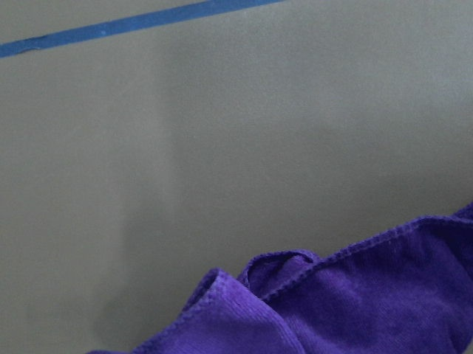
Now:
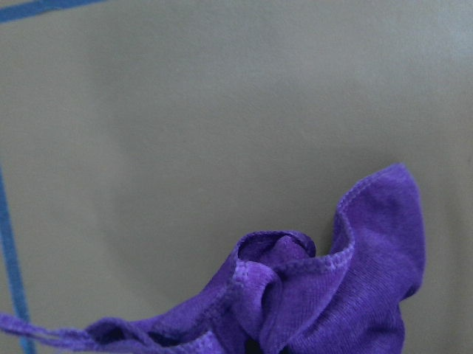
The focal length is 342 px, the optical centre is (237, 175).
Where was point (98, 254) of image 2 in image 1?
[60, 289]
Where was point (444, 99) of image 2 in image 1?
[422, 143]
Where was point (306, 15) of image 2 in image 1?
[277, 55]
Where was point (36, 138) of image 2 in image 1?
[11, 169]
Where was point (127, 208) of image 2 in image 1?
[91, 243]
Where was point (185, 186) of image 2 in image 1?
[148, 224]
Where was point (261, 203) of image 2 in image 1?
[225, 246]
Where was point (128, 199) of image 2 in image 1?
[92, 234]
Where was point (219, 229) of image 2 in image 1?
[180, 271]
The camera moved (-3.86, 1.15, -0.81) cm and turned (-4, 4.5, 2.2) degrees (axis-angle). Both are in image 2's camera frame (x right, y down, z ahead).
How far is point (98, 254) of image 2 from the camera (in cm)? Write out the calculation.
Match in image 1: (60, 289)
Lens distortion: small
Without the rotation = (60, 289) rotated by (4, -4.5, -2.2) degrees = (33, 275)
Disparity in x = 33 - 98 = -65 px
Pixels from centre = 33 - 237 = -204 px
Depth = (focal length × move right - pixels from centre × move ahead) / disparity = (342 × (-3.86) - (-204) × (-0.81)) / (-65) = (-1320.12 - 165.24) / (-65) = -1485.36 / (-65) = 22.9 cm
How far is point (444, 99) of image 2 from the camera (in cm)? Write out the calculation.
Match in image 1: (422, 143)
Lens distortion: small
Without the rotation = (422, 143) rotated by (4, -4.5, -2.2) degrees = (388, 114)
Disparity in x = 388 - 444 = -56 px
Pixels from centre = 388 - 237 = 151 px
Depth = (focal length × move right - pixels from centre × move ahead) / disparity = (342 × (-3.86) - 151 × (-0.81)) / (-56) = (-1320.12 - (-122.31)) / (-56) = -1197.81 / (-56) = 21.4 cm
